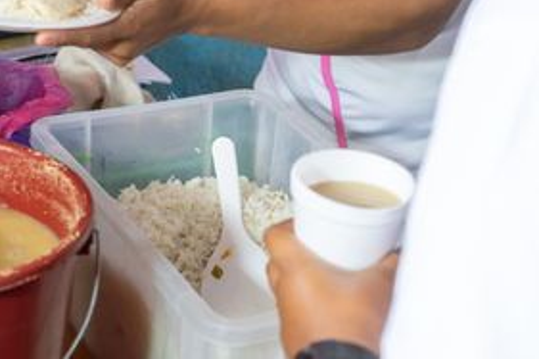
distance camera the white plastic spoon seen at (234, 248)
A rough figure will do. 160 centimeters.
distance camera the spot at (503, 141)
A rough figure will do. 111 centimeters.
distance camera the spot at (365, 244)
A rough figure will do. 131 centimeters.
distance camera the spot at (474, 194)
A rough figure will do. 112 centimeters.
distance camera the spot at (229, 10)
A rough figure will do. 169 centimeters.
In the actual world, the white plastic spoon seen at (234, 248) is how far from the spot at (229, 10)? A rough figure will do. 22 centimeters.
